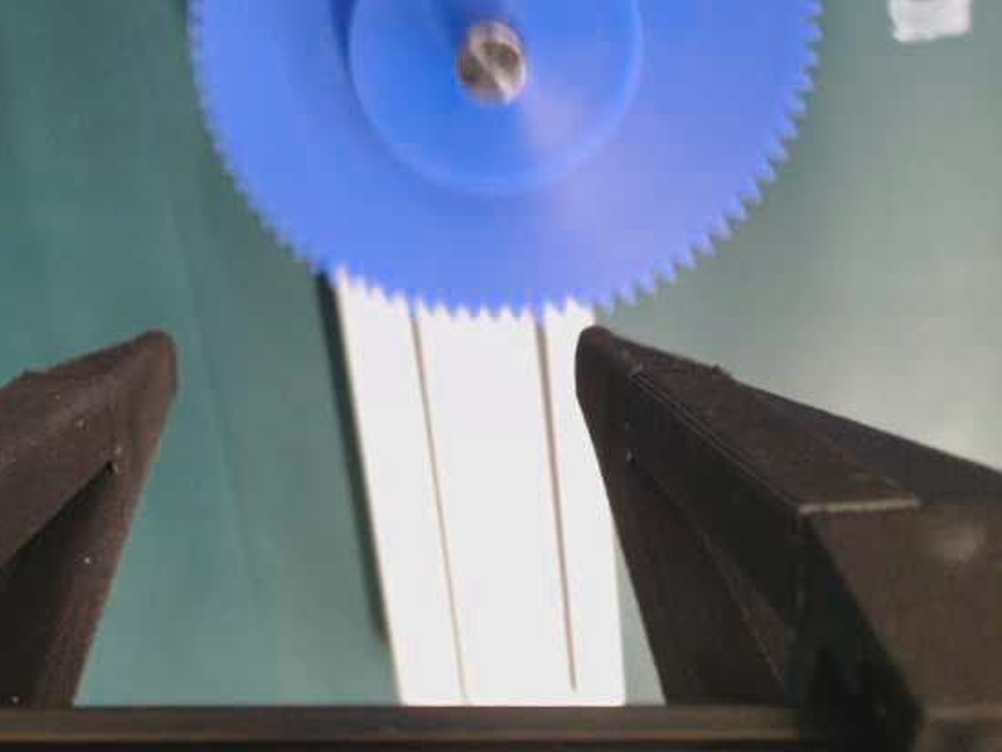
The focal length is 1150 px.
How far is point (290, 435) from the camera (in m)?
0.307
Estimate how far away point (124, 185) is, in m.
0.288
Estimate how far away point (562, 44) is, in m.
0.206
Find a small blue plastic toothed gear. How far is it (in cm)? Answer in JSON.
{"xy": [488, 95], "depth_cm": 19.3}
